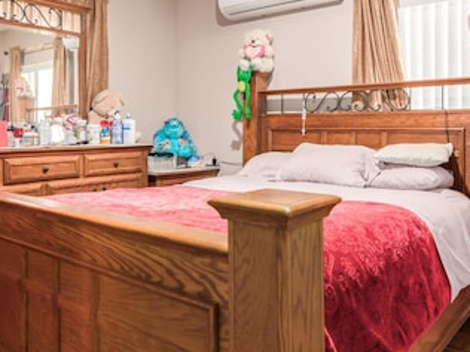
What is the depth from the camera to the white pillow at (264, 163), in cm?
319.1
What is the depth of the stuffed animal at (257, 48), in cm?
366.8
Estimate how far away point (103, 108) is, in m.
3.635
